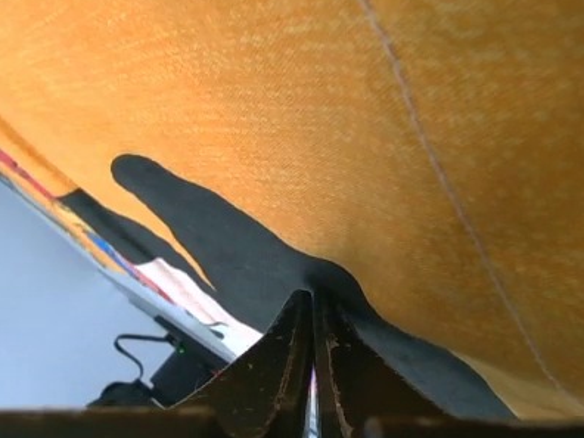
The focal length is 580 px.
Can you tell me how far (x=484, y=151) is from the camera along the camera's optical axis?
6.4cm

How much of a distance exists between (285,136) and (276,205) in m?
0.030

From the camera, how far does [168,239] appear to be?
235mm

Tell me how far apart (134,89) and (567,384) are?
0.337 ft

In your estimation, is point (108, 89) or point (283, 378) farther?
point (108, 89)

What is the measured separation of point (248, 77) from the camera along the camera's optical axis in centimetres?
8.8

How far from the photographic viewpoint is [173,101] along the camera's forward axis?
0.115 meters

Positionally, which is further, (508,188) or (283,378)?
(283,378)

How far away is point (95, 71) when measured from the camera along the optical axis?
13.5 cm

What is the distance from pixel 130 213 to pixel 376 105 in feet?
0.633

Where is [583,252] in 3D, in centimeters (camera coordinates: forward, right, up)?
(6.6, 3.4, -0.4)

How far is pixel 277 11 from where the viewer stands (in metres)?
0.070

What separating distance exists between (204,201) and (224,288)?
0.085 meters

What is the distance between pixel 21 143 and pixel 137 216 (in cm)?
9.4

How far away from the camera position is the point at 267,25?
0.242 feet

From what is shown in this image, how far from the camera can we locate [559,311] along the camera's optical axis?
3.13 inches

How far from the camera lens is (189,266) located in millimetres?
253

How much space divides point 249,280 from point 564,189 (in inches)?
5.66

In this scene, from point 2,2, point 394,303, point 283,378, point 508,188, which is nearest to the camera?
point 508,188

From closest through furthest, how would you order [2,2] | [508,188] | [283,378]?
[508,188] → [283,378] → [2,2]

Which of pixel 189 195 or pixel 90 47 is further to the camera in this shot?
pixel 189 195

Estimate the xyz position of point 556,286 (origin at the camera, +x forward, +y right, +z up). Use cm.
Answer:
(7.5, 3.6, -0.9)

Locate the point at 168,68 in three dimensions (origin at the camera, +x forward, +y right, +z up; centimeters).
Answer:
(10.4, -2.2, 2.7)
